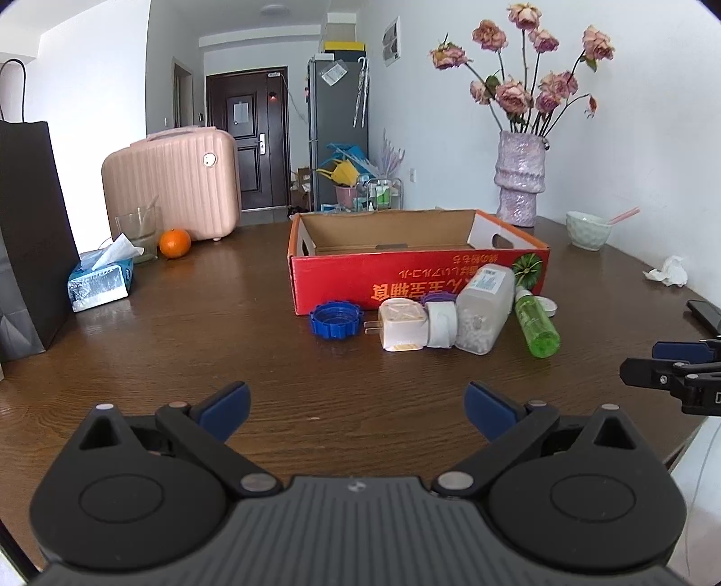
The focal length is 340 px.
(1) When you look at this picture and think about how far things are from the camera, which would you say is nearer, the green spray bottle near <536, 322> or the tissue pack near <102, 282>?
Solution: The green spray bottle
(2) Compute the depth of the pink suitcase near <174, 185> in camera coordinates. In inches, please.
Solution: Approximately 22.8 in
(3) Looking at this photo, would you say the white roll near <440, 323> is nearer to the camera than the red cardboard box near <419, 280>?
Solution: Yes
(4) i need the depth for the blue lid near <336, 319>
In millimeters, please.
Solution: Approximately 344 mm
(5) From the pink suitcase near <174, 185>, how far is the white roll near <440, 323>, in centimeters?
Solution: Approximately 58.6 cm
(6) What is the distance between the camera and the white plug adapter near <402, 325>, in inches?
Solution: Approximately 12.0 in
